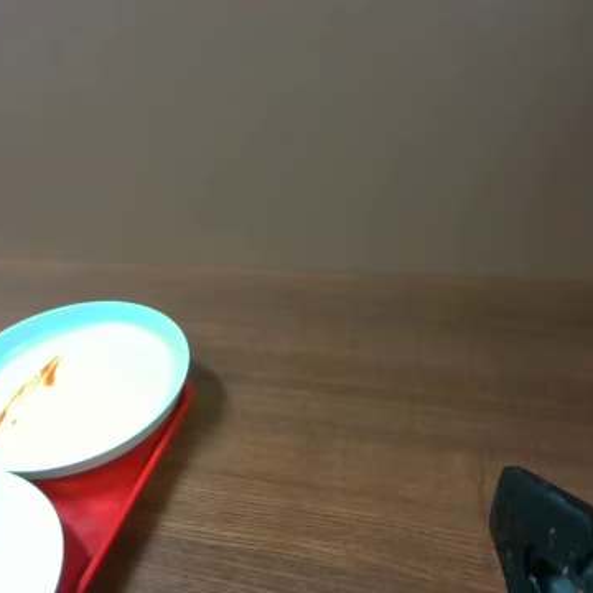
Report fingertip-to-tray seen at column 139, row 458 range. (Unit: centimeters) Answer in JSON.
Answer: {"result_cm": 27.4}
